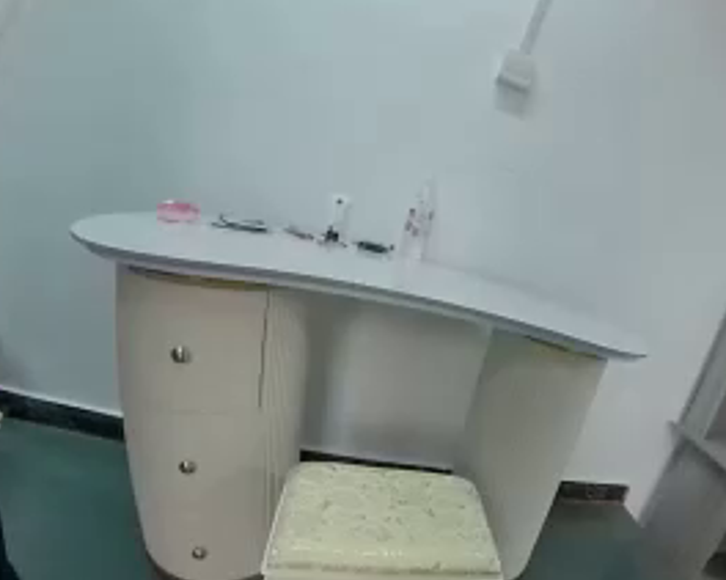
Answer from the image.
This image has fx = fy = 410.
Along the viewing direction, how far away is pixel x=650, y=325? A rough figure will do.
approximately 44 in

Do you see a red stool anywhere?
no

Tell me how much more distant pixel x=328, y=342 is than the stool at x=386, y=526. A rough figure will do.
approximately 26 in

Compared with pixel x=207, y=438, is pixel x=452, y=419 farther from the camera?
yes

